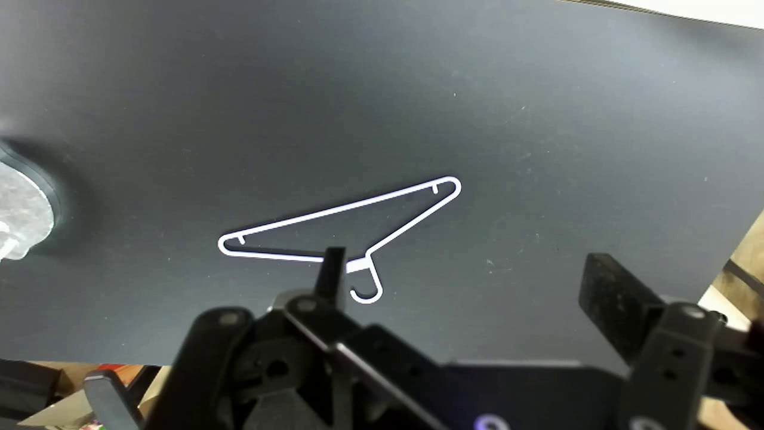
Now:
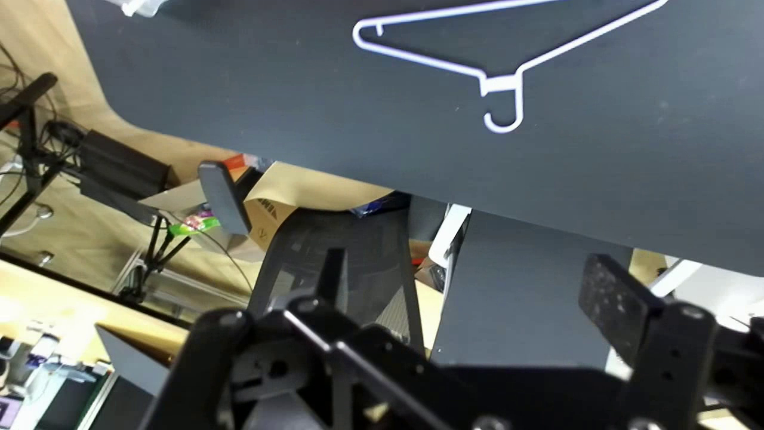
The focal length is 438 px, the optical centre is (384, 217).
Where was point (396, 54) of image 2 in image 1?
[260, 256]
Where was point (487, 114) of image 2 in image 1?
[352, 290]
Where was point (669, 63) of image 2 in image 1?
[480, 232]
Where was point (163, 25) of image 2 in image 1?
[35, 263]
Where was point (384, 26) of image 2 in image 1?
[245, 236]
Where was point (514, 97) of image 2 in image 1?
[370, 274]
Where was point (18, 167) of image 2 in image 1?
out of view
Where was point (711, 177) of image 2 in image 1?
[549, 308]
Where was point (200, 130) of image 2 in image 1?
[78, 349]
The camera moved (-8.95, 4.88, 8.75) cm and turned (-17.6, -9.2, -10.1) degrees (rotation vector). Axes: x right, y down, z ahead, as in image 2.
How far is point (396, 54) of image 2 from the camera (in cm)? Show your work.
Match in image 1: (260, 256)
Lens distortion: small
With the camera's turn undone = (260, 256) rotated by (17.6, 9.2, 10.1) degrees = (338, 105)
Shift in x = 338 − 396 = -58 px
Pixels from centre = 338 − 384 = -46 px
Depth = (focal length × move right − pixels from centre × move ahead) / shift = (438 × (-8.95) − (-46) × 8.75) / (-58) = (-3920.1 − (-402.5)) / (-58) = -3517.6 / (-58) = 60.6 cm
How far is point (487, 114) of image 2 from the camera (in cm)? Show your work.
Match in image 1: (352, 290)
Lens distortion: small
With the camera's turn undone = (352, 290) rotated by (17.6, 9.2, 10.1) degrees = (422, 154)
Shift in x = 422 − 487 = -65 px
Pixels from centre = 422 − 384 = 38 px
Depth = (focal length × move right − pixels from centre × move ahead) / shift = (438 × (-8.95) − 38 × 8.75) / (-65) = (-3920.1 − 332.5) / (-65) = -4252.6 / (-65) = 65.4 cm
